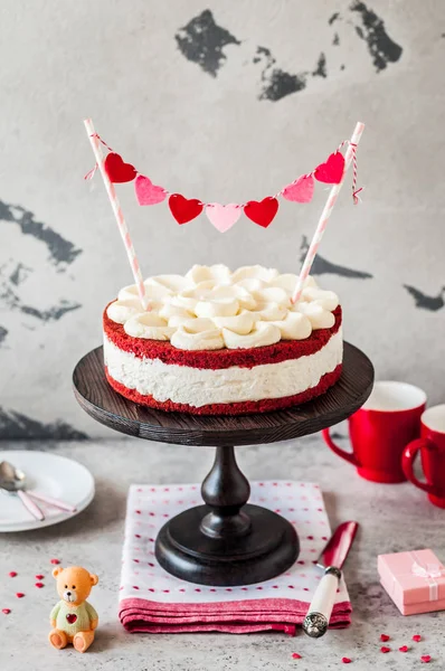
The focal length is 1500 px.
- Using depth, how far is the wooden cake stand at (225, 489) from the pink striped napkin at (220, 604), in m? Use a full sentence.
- The estimated distance from the pink striped napkin at (220, 604) to the wooden cake stand at (225, 489) is 0.13 m.
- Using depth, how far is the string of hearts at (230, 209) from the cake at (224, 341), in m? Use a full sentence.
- The estimated distance from the cake at (224, 341) to the string of hearts at (230, 209) is 0.14 m.
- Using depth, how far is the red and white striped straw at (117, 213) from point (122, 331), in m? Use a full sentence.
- The estimated distance from point (122, 331) to the red and white striped straw at (117, 213) is 0.11 m.
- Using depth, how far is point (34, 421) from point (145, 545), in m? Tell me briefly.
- The estimated distance from point (145, 545) to point (34, 421) is 0.30 m.
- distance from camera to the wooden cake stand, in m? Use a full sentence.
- The distance from the camera to the wooden cake stand is 1.42 m.
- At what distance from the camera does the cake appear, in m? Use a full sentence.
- The distance from the camera to the cake is 1.31 m.
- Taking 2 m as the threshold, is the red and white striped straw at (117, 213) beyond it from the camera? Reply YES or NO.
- NO.
